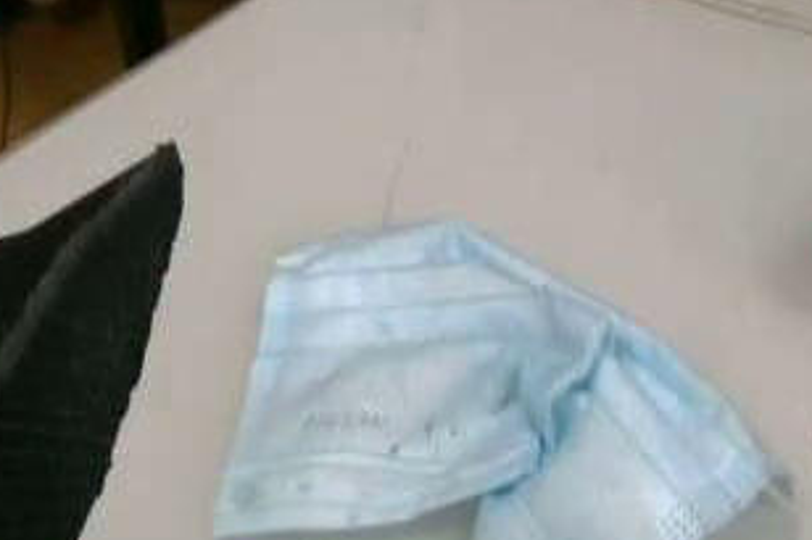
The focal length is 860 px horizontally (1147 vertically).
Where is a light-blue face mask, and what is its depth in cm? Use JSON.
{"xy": [428, 375], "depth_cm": 25.3}
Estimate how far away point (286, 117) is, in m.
0.342
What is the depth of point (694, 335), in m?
0.262
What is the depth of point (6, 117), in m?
1.719
